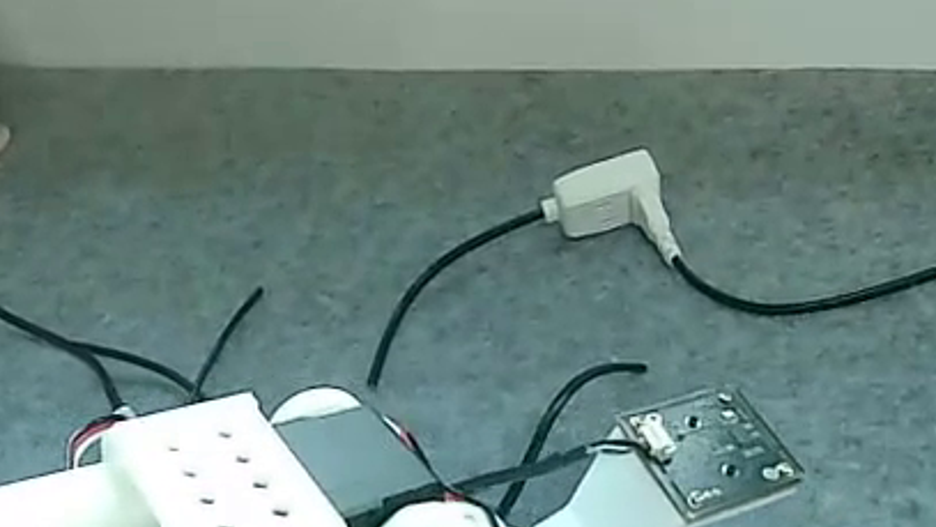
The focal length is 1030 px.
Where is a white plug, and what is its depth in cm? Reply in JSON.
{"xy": [596, 199], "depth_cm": 47.4}
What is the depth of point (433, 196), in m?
0.525
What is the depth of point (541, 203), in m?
0.483
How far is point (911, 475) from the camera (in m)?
0.380
